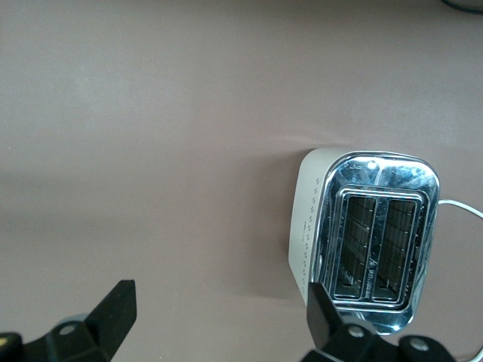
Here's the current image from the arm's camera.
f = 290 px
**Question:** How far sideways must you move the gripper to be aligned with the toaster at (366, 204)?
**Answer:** Something like 6.9in right.

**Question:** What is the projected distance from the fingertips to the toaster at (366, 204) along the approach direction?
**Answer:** Estimated 8.7in.

